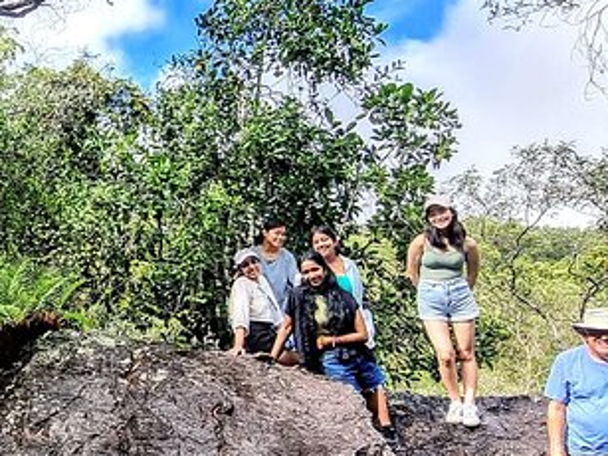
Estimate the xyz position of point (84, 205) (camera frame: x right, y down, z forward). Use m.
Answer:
(-2.45, -0.25, 8.26)

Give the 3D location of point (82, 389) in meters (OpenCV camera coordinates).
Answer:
(-1.81, 1.32, 6.04)

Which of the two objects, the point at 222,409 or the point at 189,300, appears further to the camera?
the point at 189,300

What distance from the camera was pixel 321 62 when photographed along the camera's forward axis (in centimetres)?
864

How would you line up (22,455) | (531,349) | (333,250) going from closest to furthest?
(22,455), (333,250), (531,349)

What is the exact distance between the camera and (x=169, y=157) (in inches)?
321

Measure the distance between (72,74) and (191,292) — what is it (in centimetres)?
575

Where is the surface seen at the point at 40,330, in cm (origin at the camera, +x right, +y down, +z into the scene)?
(-236, 92, 659)

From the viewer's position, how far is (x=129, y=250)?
27.0 ft

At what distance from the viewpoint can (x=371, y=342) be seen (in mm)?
7281

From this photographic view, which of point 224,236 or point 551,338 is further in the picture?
point 551,338

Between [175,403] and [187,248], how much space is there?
2330mm

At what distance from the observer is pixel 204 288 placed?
8447mm

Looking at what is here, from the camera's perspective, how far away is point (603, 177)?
18.4 metres

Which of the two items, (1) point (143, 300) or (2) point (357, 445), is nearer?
(2) point (357, 445)

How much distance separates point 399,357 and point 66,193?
4.48m

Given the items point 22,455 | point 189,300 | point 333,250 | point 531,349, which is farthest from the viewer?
point 531,349

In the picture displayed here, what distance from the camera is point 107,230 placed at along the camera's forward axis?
8.21 meters

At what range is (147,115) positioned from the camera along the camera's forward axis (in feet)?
28.2

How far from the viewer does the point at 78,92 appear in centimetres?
1140

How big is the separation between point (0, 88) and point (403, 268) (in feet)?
22.7

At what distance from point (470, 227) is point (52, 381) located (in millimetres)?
15929

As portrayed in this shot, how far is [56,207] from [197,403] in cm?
456
